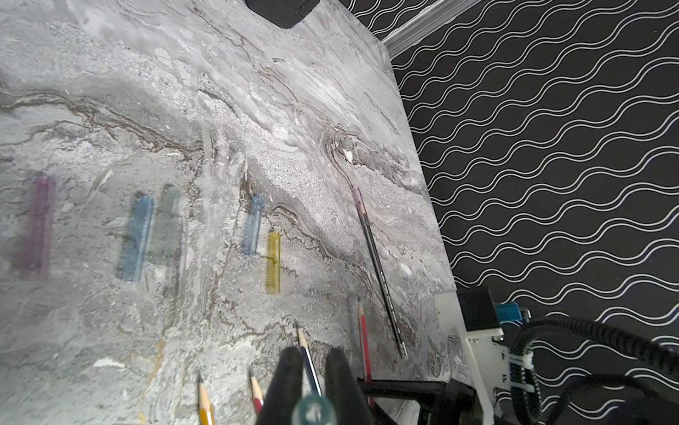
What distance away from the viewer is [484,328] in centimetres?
27.2

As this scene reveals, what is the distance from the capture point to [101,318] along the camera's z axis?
0.498 ft

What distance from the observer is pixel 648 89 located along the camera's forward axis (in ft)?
1.659

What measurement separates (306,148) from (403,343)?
0.800 ft

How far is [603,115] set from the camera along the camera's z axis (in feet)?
1.758

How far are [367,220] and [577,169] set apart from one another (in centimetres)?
40.9

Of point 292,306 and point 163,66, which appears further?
point 292,306

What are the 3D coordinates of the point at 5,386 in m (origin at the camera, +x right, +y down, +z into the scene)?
(-0.137, 0.067, 0.120)

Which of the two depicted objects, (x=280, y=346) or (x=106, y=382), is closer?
(x=106, y=382)

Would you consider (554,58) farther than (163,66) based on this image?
Yes

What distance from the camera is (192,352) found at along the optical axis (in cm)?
18.6

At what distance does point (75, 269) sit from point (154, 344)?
5.5 cm

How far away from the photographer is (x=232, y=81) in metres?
0.272

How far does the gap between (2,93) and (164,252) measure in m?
0.109

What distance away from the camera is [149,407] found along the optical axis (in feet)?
0.527

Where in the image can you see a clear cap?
(315,414)

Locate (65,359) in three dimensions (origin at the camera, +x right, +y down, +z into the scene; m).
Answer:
(-0.127, 0.063, 0.137)

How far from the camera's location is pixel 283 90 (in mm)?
333
